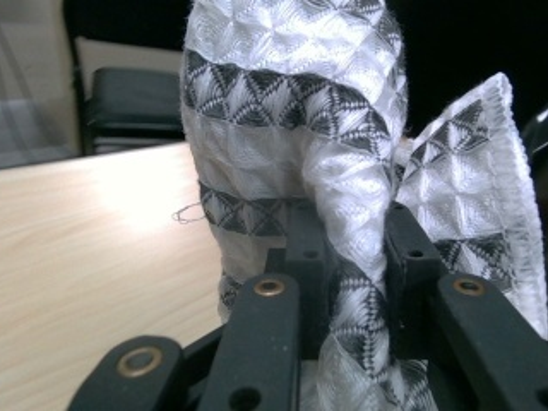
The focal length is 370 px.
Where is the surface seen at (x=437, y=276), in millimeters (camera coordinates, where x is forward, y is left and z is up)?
(74, -34, -15)

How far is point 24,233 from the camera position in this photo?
12.90 inches

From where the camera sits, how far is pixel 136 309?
0.287 m

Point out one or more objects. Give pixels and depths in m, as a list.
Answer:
- cloth [324,172]: 0.085 m

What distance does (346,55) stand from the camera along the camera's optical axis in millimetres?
89

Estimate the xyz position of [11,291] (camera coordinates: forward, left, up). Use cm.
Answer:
(28.3, 18.6, -6.2)

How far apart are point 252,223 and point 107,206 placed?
0.989ft

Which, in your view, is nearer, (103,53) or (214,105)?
(214,105)

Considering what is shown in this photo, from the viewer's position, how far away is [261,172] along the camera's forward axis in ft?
0.330

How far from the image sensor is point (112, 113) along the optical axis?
101.3 cm

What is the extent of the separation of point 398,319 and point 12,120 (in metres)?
1.504

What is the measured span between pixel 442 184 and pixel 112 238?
30.2 centimetres

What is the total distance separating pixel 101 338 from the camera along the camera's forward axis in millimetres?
264

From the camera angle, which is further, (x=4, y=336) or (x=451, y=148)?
(x=4, y=336)

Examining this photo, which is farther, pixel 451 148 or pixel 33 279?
pixel 33 279

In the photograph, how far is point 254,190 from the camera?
10.5cm

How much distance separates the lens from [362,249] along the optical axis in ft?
0.267

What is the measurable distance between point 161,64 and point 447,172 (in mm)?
1359
